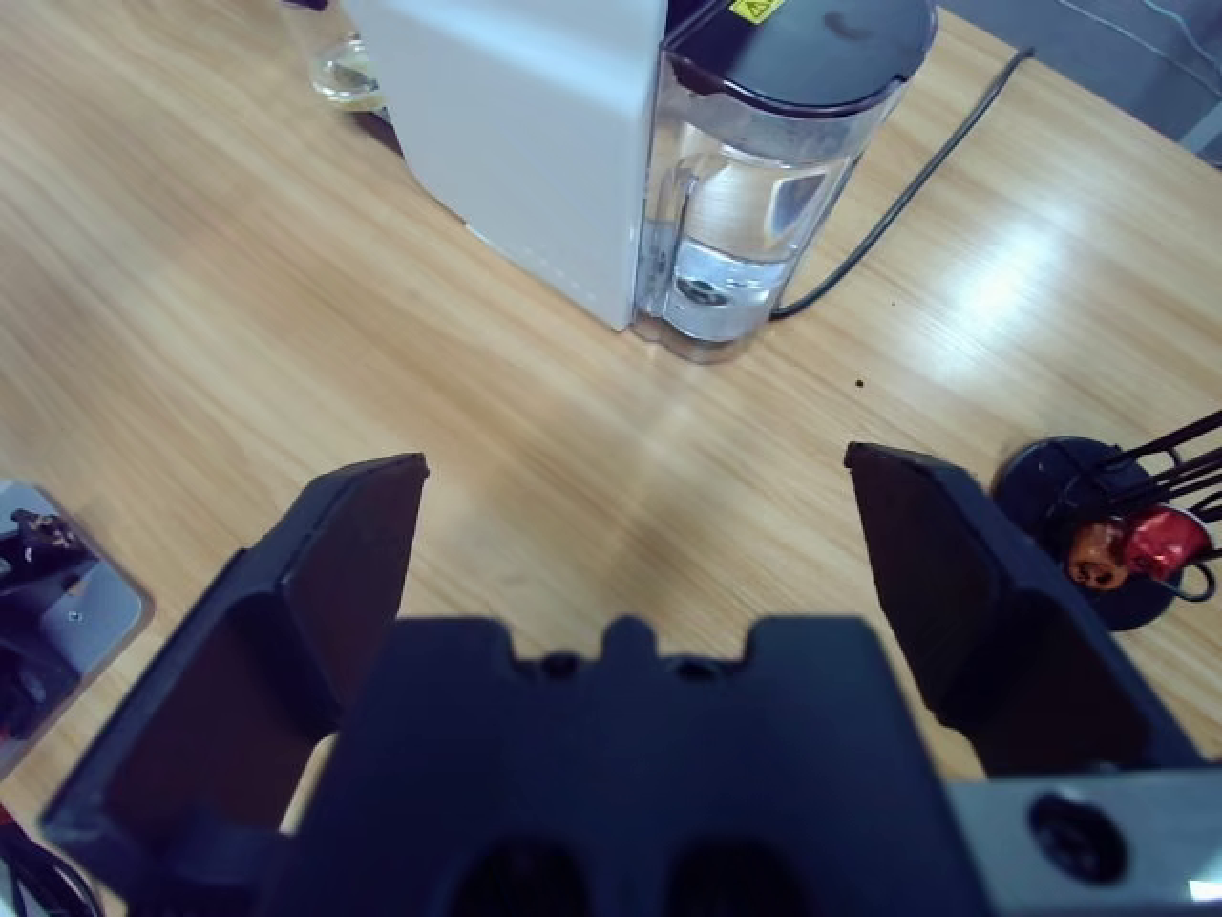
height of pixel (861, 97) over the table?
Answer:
Around 6.5 inches.
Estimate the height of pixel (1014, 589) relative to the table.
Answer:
Around 9.0 inches.
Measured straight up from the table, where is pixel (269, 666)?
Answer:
Around 8.6 inches.
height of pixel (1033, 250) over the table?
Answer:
Around 0.0 inches.
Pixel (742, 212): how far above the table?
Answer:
Around 4.5 inches.
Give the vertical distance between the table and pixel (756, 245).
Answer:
Around 3.8 inches.
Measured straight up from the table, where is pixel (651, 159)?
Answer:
Around 4.8 inches.
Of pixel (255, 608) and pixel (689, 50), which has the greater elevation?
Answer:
Pixel (255, 608).
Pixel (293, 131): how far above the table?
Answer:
Around 0.0 inches.
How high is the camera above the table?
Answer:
Around 11.7 inches.
